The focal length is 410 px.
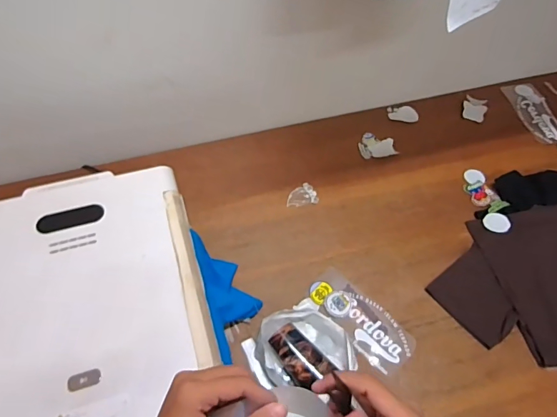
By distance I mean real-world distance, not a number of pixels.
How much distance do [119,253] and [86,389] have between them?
9.01 inches

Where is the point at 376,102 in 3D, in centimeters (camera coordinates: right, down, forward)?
(30.1, -32.7, 125.5)

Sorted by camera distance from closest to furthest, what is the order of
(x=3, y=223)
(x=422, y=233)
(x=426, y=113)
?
(x=3, y=223), (x=422, y=233), (x=426, y=113)

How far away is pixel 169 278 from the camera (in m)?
0.74

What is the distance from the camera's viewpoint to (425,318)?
888 millimetres

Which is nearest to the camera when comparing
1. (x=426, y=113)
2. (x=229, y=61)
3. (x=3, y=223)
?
(x=3, y=223)

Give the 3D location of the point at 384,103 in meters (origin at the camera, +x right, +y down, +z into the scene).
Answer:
(0.326, -0.326, 1.259)

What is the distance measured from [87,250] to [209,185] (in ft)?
1.37

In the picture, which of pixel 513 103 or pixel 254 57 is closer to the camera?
pixel 254 57

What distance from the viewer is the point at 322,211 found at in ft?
3.35

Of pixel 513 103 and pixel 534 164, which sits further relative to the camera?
pixel 513 103

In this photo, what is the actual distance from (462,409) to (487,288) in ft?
0.90

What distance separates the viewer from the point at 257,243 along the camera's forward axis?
964 mm

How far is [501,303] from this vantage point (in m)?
0.91

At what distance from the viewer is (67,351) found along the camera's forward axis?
2.118 ft

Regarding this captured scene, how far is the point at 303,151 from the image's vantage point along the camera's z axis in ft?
3.66

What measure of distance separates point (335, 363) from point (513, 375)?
1.195ft

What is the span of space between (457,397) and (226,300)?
0.50 metres

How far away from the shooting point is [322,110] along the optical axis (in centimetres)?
126.0

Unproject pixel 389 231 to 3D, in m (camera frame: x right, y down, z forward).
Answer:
(0.273, 0.057, 1.007)

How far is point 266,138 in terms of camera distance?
46.38 inches

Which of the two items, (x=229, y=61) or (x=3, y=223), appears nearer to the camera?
(x=3, y=223)

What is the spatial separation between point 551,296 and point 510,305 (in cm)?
8.6
